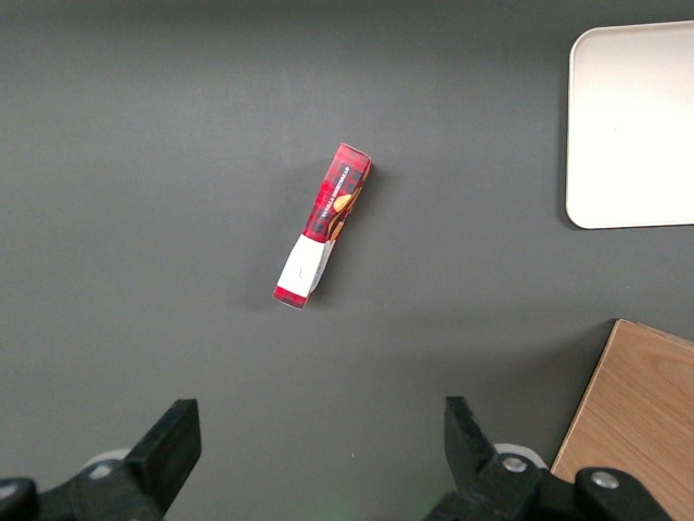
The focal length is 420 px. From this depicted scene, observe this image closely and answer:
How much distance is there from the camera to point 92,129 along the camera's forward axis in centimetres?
60.9

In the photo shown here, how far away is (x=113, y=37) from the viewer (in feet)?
1.933

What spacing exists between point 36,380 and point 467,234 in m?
0.712

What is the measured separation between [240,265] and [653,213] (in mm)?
597

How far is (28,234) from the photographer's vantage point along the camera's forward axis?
24.99 inches

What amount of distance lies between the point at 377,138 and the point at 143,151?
341mm

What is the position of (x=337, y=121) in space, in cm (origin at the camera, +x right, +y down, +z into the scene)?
(-1.7, -20.5, 59.3)

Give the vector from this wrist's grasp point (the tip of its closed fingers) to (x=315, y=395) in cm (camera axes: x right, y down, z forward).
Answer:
(-4.2, 14.8, 48.9)

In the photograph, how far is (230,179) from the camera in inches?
24.05

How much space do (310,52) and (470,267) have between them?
1.240 ft

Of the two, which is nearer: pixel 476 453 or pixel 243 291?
pixel 476 453

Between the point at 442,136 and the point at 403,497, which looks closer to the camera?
the point at 442,136

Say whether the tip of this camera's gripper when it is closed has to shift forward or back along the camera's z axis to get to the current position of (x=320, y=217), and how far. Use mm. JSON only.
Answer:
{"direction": "forward", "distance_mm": 343}

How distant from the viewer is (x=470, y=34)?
56.9cm

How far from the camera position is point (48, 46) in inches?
23.41

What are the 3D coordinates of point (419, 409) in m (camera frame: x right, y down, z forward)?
(0.106, 0.221, 0.648)

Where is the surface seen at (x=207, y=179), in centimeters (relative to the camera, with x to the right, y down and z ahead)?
(-20.8, -12.6, 61.2)

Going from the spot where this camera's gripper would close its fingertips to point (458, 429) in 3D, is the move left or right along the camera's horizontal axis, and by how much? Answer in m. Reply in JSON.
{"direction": "right", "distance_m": 0.044}

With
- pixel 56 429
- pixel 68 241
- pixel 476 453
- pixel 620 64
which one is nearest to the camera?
pixel 476 453

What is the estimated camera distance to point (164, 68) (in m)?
0.592

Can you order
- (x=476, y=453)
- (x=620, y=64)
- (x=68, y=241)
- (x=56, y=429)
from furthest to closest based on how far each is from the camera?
(x=56, y=429), (x=68, y=241), (x=620, y=64), (x=476, y=453)

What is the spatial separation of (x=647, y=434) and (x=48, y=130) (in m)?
0.896

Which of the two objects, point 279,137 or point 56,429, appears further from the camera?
point 56,429

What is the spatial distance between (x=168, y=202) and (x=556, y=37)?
0.591 meters

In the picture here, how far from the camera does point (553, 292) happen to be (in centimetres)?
61.3

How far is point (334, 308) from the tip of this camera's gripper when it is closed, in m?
0.468

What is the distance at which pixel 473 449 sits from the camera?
0.113 meters
